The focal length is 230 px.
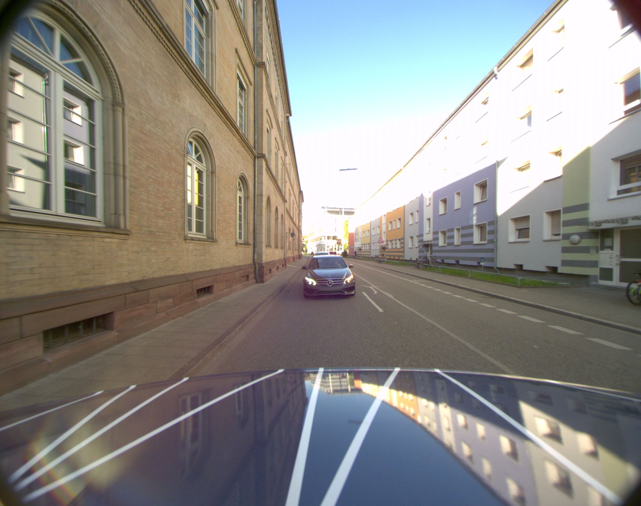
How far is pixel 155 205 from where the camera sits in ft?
14.6

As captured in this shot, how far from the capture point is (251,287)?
9737 mm

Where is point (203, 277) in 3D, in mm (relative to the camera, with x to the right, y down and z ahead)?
(-3233, 588, 6130)

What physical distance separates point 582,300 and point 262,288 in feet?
37.9

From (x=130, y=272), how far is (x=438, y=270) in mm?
17794

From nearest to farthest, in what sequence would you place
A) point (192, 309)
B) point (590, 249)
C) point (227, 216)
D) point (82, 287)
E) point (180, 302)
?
point (82, 287), point (180, 302), point (192, 309), point (227, 216), point (590, 249)

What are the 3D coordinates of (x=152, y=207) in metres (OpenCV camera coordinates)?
(-3.28, -0.92, 4.36)

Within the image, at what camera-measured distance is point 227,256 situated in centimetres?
764

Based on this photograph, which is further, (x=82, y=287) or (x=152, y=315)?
(x=152, y=315)

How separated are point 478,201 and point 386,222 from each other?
2085 centimetres

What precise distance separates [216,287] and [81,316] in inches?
145

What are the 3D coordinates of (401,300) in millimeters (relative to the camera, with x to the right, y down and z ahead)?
(2709, 1541, 7667)

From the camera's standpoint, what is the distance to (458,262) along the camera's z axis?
17.4 m

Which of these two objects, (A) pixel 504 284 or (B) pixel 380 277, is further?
(B) pixel 380 277

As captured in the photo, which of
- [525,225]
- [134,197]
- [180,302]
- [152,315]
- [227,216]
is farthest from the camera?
[525,225]

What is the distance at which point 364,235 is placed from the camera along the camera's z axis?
50236mm

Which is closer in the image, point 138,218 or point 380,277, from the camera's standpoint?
point 138,218

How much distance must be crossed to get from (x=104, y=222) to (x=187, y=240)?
2.30m

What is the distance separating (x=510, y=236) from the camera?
12.3m

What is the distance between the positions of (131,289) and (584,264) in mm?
14415

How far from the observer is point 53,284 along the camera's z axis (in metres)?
2.78

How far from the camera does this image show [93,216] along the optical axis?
3.47 meters

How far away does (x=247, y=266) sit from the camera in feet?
31.5
